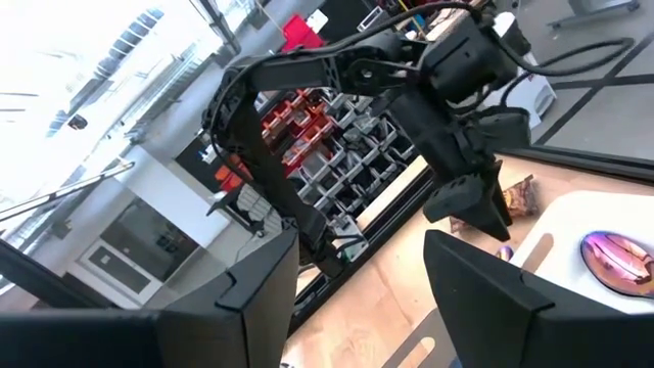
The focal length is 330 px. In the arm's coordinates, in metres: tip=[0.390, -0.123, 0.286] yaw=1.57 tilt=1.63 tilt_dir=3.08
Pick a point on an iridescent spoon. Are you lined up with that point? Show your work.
Iridescent spoon: at (618, 260)
Going straight down, the gripper lands: below the image
Offset right in the image ~ 0.116 m
Offset up in the image ~ 0.164 m
Image right, in the arm's axes = (cos(yaw), sin(yaw)) = (cos(1.57), sin(1.57)) = (0.001, 1.000)
Image up, in the arm's axes = (-sin(yaw), cos(yaw)) = (-1.000, 0.001)
Move = offset right * image right + offset up * image up = 0.116 * (0.001, 1.000) + 0.164 * (-1.000, 0.001) = (-0.164, 0.116) m
Target = tip + move = (0.390, -0.123) + (-0.164, 0.116) = (0.226, -0.007) m
Length of the move = sqrt((-0.164)**2 + 0.116**2) = 0.201 m
Lined up (within 0.02 m)? 0.201 >= 0.02, so no
